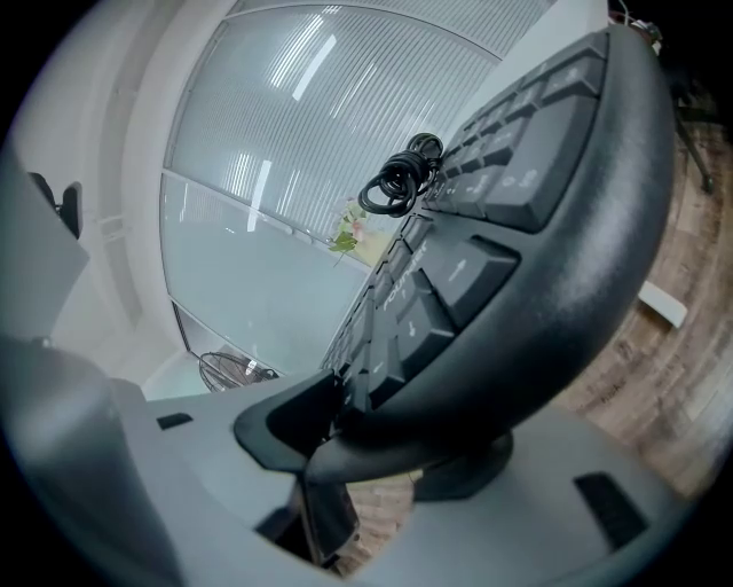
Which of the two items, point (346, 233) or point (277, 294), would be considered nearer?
point (346, 233)

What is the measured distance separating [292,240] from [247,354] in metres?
1.058

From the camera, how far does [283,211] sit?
0.660 meters

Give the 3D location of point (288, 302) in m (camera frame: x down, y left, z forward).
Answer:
(0.062, 0.447, 0.869)

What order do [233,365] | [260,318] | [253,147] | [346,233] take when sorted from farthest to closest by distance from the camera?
[260,318]
[233,365]
[253,147]
[346,233]

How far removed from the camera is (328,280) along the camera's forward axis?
77.9 centimetres

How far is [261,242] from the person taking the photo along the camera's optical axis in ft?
2.403

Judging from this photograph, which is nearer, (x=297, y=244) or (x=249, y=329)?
(x=297, y=244)

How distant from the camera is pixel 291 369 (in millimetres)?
1149

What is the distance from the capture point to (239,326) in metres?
1.025

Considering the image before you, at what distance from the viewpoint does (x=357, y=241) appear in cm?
42.0

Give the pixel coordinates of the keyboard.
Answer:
(515, 287)

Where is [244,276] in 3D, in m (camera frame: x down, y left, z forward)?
(-0.075, 0.708, 0.836)

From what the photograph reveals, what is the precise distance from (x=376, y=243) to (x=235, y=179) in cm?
79.2

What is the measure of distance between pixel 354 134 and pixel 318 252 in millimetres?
485

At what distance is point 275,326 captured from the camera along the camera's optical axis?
966 mm

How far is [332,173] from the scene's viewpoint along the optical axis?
1.886 feet

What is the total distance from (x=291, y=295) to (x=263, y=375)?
50.3 centimetres
